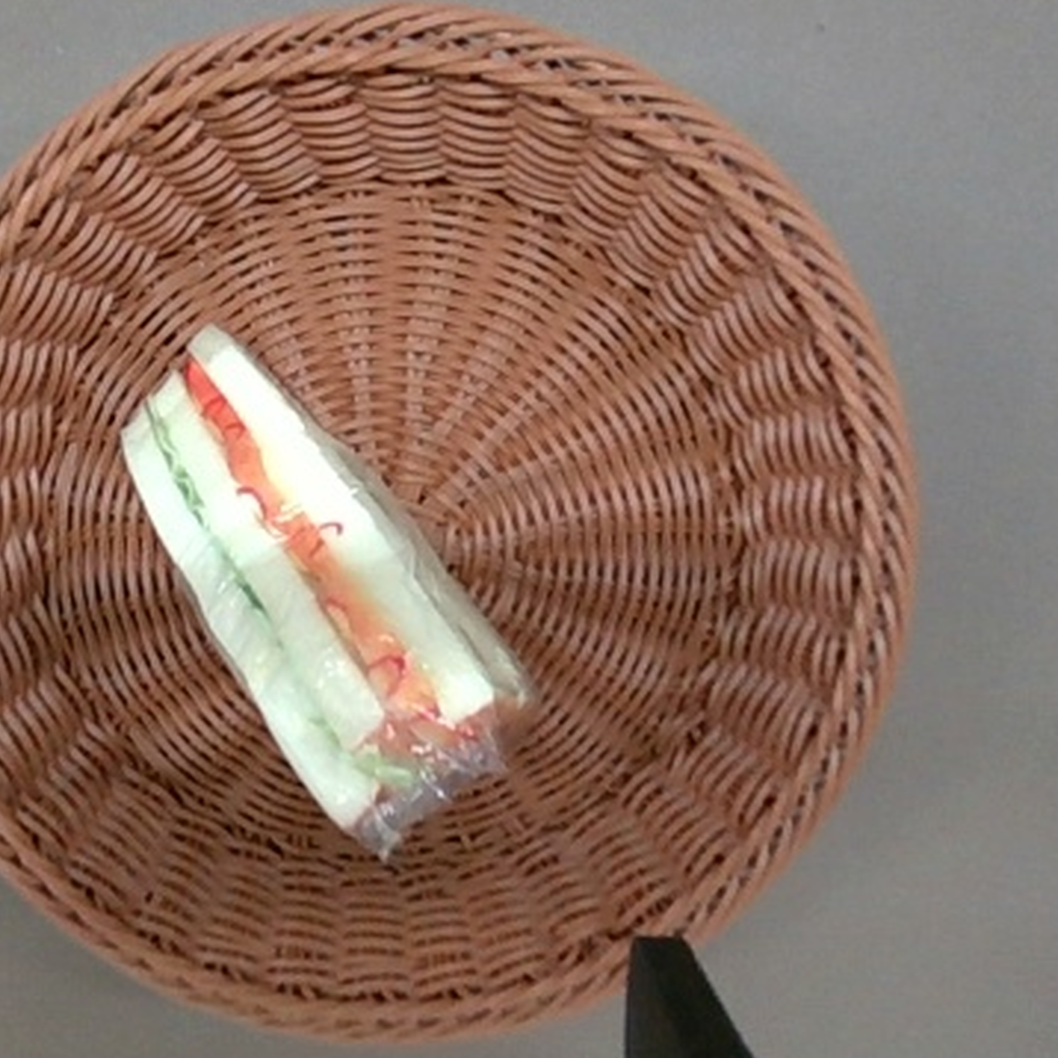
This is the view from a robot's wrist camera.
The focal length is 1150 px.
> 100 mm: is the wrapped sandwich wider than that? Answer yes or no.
No.
